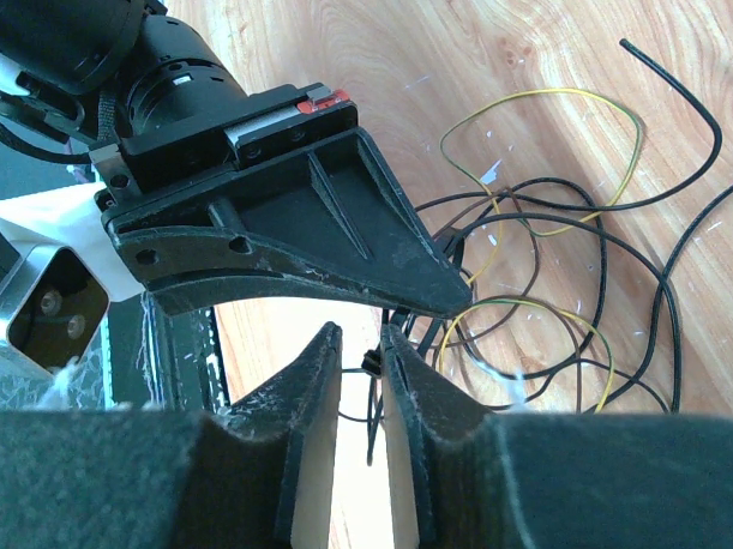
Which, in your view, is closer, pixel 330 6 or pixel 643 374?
pixel 643 374

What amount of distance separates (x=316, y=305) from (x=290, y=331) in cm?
2.6

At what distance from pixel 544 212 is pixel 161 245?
0.203 metres

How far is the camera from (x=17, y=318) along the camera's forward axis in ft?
0.497

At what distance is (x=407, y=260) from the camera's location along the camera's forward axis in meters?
0.165

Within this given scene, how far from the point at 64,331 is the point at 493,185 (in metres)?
0.232

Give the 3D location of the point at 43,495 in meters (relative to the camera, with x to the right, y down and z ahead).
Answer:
(-0.022, 0.015, 0.031)

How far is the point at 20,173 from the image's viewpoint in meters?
0.576

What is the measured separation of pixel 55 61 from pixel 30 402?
1.307ft

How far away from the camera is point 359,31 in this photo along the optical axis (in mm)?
365

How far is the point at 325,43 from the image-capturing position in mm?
379

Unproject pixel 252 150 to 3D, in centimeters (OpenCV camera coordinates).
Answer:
(-4.0, -4.3, 16.1)

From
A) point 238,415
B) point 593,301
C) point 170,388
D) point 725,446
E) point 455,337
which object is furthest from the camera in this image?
point 170,388

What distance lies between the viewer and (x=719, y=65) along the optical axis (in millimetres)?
240

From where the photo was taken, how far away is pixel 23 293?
0.504ft

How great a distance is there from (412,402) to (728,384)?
199 mm

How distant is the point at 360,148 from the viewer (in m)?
0.183

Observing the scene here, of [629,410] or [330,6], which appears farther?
[330,6]

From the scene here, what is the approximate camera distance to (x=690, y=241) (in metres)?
0.228

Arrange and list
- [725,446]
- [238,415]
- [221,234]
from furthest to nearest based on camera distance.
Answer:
[221,234] > [238,415] > [725,446]

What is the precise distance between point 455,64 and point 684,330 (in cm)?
21.5

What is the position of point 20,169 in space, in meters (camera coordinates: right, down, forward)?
(-0.436, -0.132, 0.579)

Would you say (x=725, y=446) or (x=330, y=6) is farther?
(x=330, y=6)
